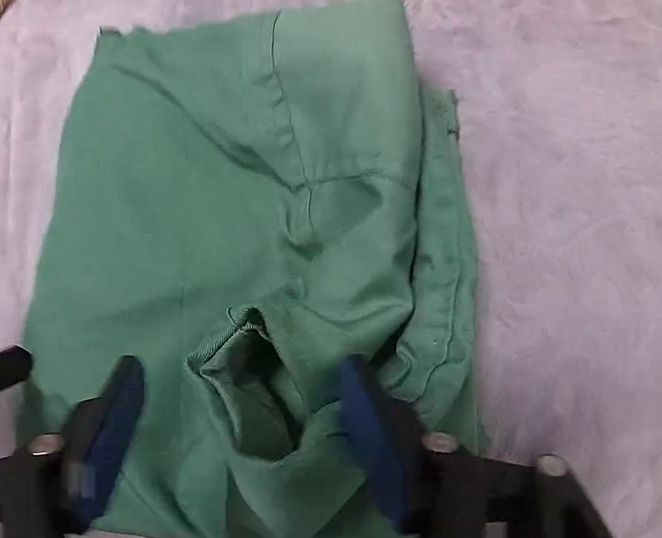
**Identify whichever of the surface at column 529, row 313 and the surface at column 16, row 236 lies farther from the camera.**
the surface at column 16, row 236

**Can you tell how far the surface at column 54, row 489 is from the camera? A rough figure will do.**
about 6 cm

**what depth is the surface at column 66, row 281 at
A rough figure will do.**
about 21 cm

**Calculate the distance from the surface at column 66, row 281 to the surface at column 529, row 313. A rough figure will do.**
about 27 cm

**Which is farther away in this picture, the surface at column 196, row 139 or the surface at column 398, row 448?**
the surface at column 196, row 139

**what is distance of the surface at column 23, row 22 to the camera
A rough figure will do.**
about 40 cm

